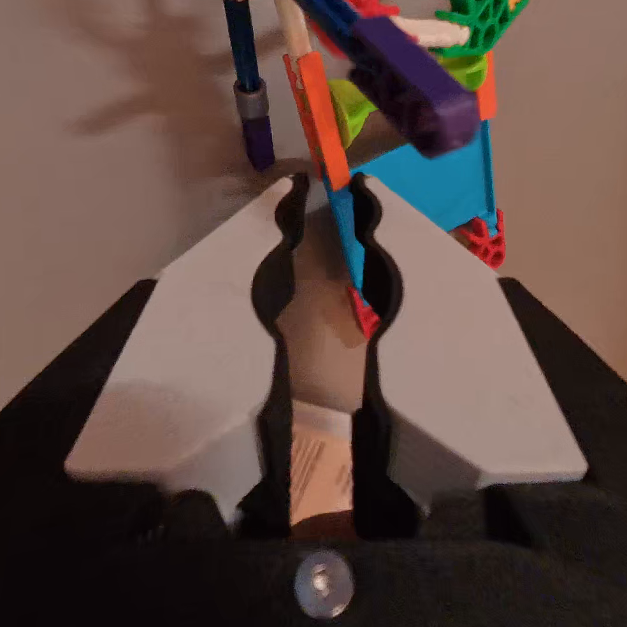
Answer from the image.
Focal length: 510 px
What distance separates point [482, 86] from the camera, in m? Answer in JSON. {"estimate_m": 0.135}
Which one is less deep in the scene, point [179, 118] or point [579, 416]? Answer in JSON. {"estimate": "point [579, 416]"}
Camera-to-point [485, 473] range, in m? Answer in JSON. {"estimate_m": 0.067}
Note to self: check how much farther point [318, 188] is from the camera than point [124, 360]. I need it in m. Answer in JSON. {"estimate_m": 0.094}
Find the real distance, not the image one, between point [579, 416] and point [485, 473]. I need it in m. Answer in JSON. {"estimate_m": 0.017}
Find the distance between point [446, 443] and the camera. I need it in m. Answer in JSON. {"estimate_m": 0.070}
Point [124, 360] and point [482, 86]: distance, in m? Answer in JSON. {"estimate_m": 0.118}
